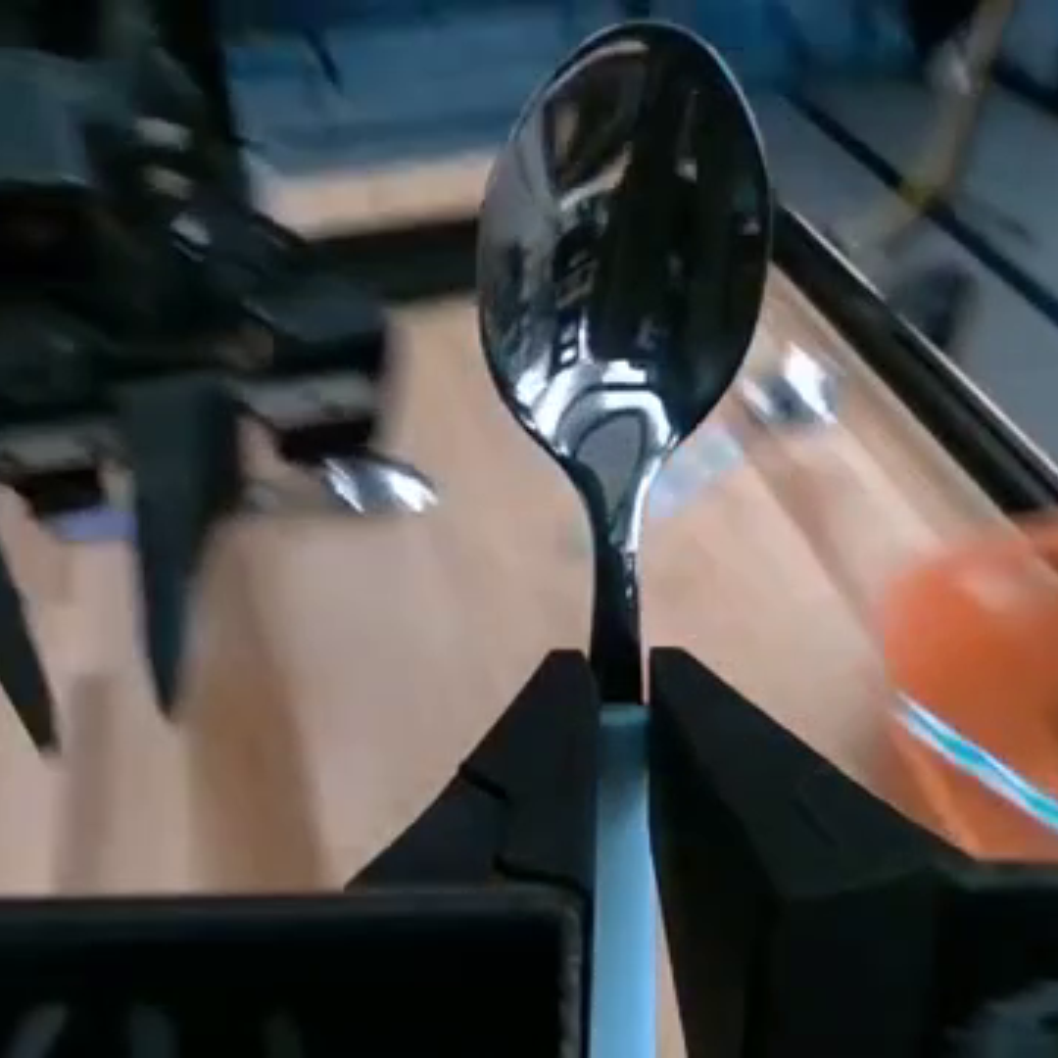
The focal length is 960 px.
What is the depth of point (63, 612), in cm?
39.4
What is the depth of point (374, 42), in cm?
313.6
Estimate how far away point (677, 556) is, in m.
0.42
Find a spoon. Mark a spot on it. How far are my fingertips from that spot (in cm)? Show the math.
Where the fingertips would meet: at (618, 693), depth ≈ 10.9 cm
Spoon: at (621, 239), depth ≈ 11.3 cm
Forward = object depth − fingertip depth = 11.3 − 10.9 = 0.4 cm
Right of the fingertips ≈ 0.1 cm
Down from the fingertips ≈ -5.3 cm
Total distance = √(forward² + right² + down²) = √(0.4² + 0.1² + (-5.3)²) = 5.3 cm
